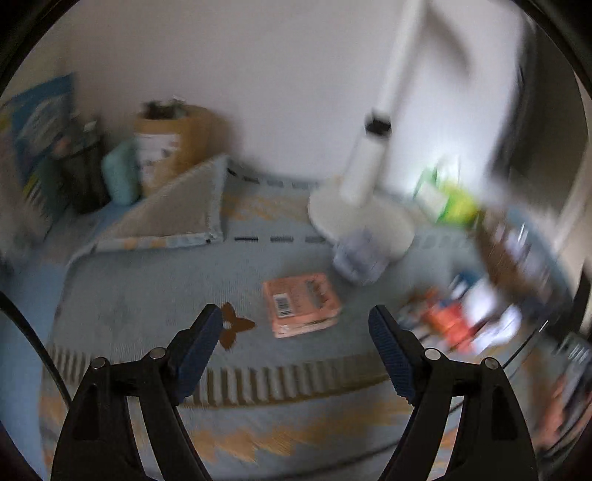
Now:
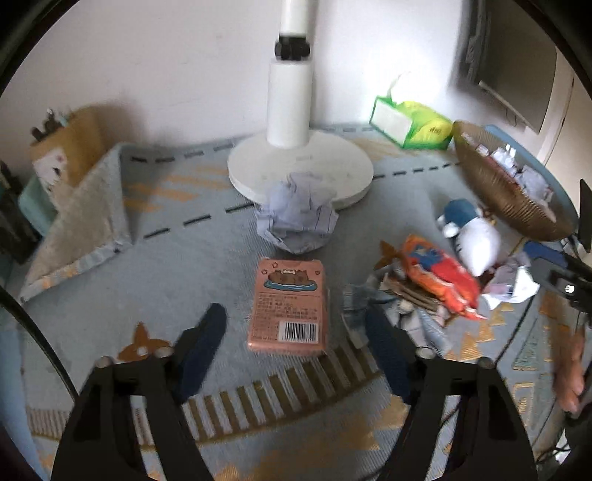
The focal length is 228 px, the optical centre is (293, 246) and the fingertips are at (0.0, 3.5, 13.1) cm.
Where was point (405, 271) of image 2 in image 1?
[421, 311]
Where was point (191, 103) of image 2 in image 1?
[284, 139]
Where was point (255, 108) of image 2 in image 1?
[332, 161]
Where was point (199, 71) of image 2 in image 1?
[299, 116]
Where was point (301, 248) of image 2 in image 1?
[363, 282]
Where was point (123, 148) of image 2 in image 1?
[228, 159]
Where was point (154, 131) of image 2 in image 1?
[247, 152]
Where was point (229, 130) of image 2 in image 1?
[307, 172]
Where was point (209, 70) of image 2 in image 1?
[308, 118]
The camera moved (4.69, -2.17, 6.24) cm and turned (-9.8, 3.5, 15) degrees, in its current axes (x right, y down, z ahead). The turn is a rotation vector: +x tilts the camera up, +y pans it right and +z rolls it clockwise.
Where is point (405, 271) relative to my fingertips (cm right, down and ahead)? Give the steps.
In image 1: (421, 311)
Lens distortion: too large to triangulate
Depth by eye ≈ 14.1 cm
Right of the camera ≈ 7.6 cm
Down from the camera ≈ 1.7 cm
Offset = (right, down, depth) - fingertips = (7.6, 1.7, 14.1) - (0.0, 3.5, 13.1) = (7.6, -1.8, 1.0) cm
Would the fingertips close on that exact spot? no
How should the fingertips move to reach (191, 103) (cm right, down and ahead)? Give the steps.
In image 1: (284, 139)
Lens distortion: too large to triangulate
Depth by eye ≈ 21.7 cm
Right of the camera ≈ -12.5 cm
Down from the camera ≈ -17.5 cm
Offset = (right, down, depth) - fingertips = (-12.5, -17.5, 21.7) - (0.0, 3.5, 13.1) = (-12.5, -21.0, 8.6) cm
Would the fingertips close on that exact spot? no
